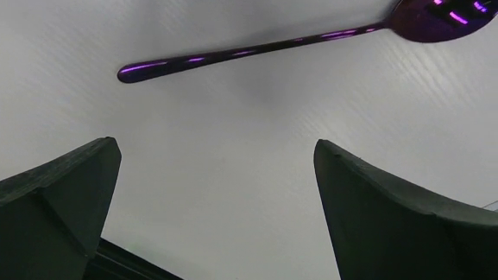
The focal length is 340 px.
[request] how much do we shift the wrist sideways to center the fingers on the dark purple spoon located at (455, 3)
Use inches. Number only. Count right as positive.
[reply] +4.8
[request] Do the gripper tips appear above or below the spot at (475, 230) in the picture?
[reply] above
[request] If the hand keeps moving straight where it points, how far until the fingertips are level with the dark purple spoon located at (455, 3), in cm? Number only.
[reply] 6.9
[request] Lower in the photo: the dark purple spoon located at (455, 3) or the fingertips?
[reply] the fingertips
